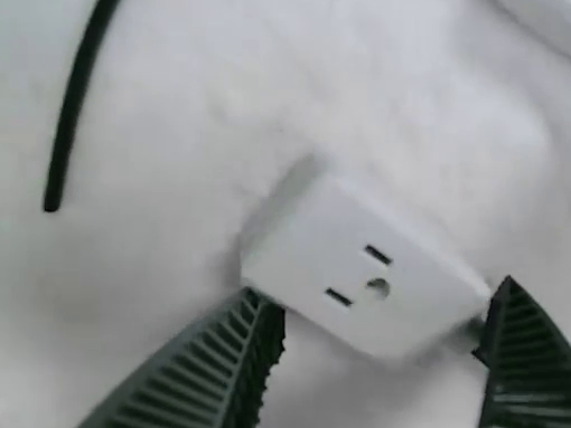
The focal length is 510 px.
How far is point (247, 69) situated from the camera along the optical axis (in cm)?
9.6

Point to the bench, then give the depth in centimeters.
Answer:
[292,63], 9.6 centimeters

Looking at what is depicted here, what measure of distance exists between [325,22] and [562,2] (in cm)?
4.0

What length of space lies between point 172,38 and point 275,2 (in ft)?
0.07

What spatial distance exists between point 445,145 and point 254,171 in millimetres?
39

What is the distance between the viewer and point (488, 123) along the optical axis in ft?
0.32

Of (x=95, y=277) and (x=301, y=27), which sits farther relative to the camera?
(x=95, y=277)

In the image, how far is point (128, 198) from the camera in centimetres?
10.9

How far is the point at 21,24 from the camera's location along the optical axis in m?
0.09

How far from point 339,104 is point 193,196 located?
1.43 inches

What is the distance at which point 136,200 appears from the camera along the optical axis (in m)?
0.11

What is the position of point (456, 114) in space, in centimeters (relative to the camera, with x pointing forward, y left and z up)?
(9.8, -3.4, 2.0)

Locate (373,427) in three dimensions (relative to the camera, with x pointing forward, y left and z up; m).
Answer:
(0.134, -0.023, -0.055)

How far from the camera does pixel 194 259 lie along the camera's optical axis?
4.54 inches

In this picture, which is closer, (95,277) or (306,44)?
(306,44)

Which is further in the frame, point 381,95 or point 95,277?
point 95,277

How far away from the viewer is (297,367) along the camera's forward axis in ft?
0.41

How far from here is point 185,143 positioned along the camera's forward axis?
10.3 centimetres

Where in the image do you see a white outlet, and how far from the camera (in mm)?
(364,269), 106 mm
